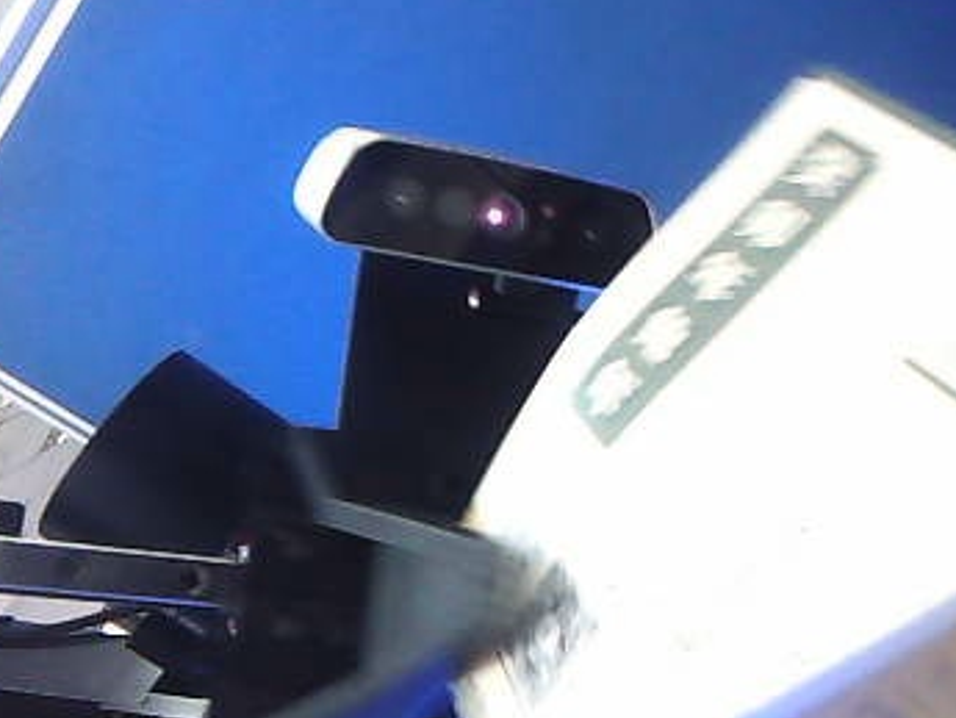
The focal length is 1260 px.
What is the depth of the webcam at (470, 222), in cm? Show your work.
Real size ≈ 2.3 cm
Opposite edges: (462, 264), (484, 155)
Size in pixels = √((484 − 462)² + (264 − 155)²) = 111 px
Depth = focal length × real size / size in pixels = 1260 × 2.3 / 111 = 26.1 cm
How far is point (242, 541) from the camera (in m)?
0.235
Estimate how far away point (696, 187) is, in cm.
56.6
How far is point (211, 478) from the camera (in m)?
0.324
